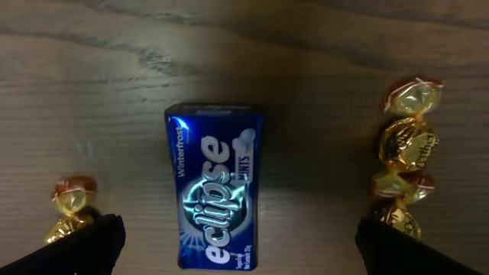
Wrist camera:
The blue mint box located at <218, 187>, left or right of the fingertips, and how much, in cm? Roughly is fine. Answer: Left 1 cm
